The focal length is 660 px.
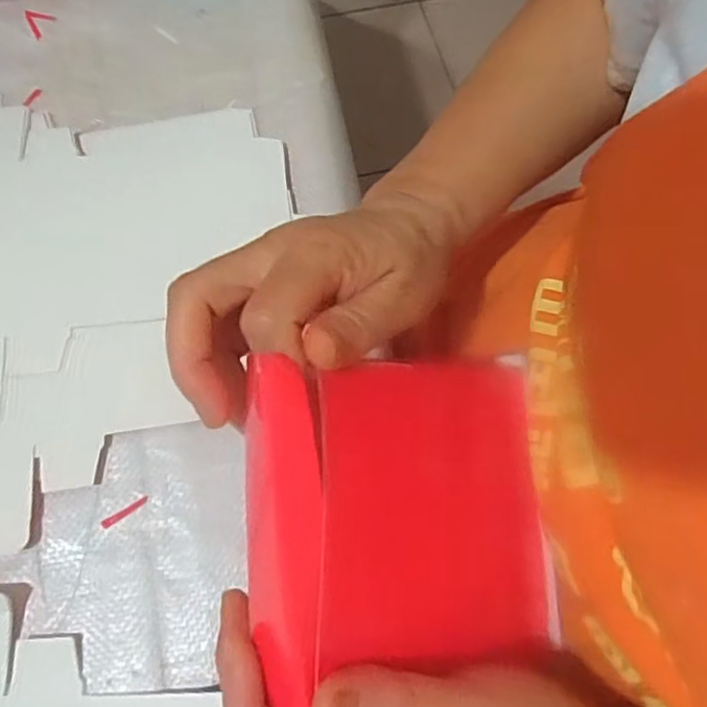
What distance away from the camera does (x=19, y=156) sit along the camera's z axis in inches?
17.02

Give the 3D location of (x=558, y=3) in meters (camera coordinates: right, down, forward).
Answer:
(0.113, -0.195, 0.344)

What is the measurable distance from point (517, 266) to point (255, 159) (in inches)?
7.63

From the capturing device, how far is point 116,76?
0.471 metres

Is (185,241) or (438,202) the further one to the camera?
(185,241)

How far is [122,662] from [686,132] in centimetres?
35.5

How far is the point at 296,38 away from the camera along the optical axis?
0.493 m

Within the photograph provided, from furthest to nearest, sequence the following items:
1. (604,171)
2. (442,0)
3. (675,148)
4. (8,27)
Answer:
(442,0) > (8,27) > (604,171) > (675,148)

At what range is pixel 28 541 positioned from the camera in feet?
1.235

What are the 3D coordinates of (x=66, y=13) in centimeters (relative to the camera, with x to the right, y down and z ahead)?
(-22.9, -27.2, 48.1)

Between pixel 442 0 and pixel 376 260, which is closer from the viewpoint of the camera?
pixel 376 260

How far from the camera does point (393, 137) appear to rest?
1206 millimetres

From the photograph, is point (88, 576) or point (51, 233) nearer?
point (88, 576)

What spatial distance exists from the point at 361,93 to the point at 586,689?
1.115 m

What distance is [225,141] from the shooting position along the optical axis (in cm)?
44.7

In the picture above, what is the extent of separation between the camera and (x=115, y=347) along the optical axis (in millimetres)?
402

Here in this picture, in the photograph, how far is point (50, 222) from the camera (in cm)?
42.3

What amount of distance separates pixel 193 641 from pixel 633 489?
249mm

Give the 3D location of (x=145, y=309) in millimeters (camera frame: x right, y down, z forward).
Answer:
(-130, -31, 408)

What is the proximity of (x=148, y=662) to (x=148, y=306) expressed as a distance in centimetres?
19.2

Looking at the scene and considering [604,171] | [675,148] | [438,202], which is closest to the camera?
[675,148]

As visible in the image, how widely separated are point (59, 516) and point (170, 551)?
0.215ft

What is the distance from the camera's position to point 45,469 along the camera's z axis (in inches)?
15.07
